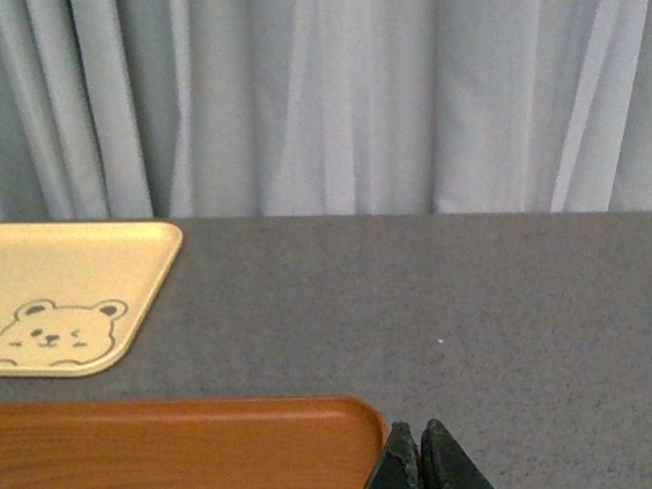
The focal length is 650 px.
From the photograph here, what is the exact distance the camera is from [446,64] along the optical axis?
59.9 centimetres

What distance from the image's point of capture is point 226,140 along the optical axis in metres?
0.669

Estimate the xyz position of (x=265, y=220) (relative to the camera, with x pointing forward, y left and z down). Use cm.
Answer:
(69.5, 6.3, -2.5)

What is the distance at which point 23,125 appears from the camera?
663 mm

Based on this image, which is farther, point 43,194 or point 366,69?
point 43,194

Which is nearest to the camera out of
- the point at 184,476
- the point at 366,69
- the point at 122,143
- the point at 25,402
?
the point at 184,476

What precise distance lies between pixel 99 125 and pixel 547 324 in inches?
18.17

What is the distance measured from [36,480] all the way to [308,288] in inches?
10.32

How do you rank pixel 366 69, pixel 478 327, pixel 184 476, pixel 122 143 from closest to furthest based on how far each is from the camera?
pixel 184 476 → pixel 478 327 → pixel 366 69 → pixel 122 143

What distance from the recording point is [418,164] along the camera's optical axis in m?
0.671

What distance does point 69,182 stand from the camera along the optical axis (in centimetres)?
69.4

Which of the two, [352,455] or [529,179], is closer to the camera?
[352,455]

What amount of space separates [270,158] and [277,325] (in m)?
0.205

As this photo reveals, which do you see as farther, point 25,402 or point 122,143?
point 122,143

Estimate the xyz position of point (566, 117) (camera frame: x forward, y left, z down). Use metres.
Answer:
(0.605, -0.226, -0.119)

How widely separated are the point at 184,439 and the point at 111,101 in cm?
36.2

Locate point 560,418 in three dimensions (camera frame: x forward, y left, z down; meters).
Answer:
(0.416, -0.156, 0.116)

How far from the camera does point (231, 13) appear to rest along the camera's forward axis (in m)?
0.604

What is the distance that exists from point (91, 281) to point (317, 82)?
0.275m

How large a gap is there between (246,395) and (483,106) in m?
0.344

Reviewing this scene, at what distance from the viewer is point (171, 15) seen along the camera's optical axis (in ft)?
1.940

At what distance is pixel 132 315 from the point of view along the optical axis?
54.0 cm

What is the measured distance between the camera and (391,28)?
0.608 meters
